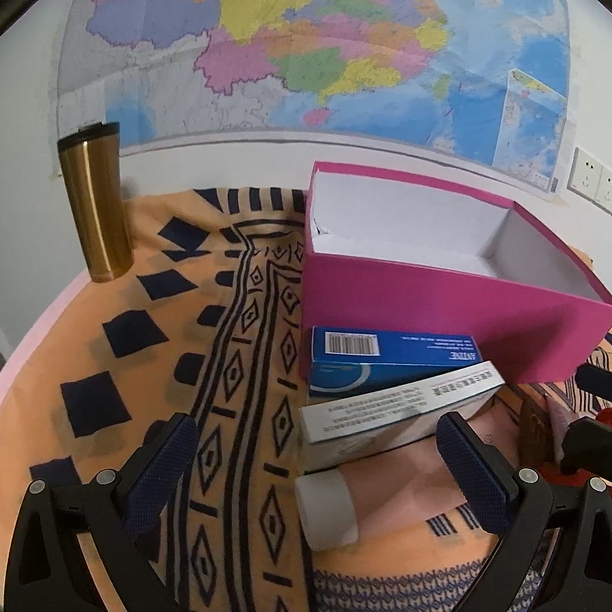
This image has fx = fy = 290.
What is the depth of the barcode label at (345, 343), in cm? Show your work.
True size ≈ 3.1 cm
Opposite edges: (325, 342), (378, 345)
Size in pixels = √((378 - 325)² + (345 - 342)²) = 53 px
Depth = focal length · true size / size in pixels = 290 · 3.1 / 53 = 17.0 cm
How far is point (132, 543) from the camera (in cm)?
4.0
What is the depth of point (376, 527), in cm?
12.0
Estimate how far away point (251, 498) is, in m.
0.145
